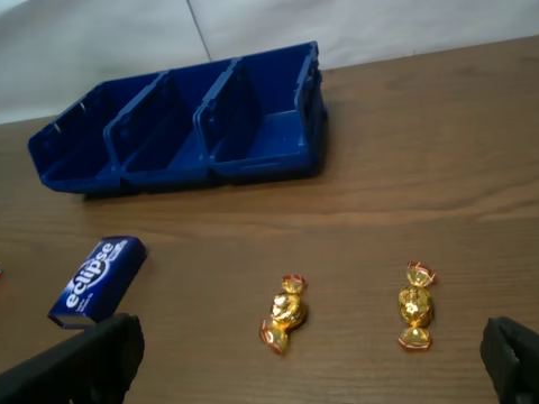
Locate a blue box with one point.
x=96, y=279
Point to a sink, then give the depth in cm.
I don't see any sink in this image.
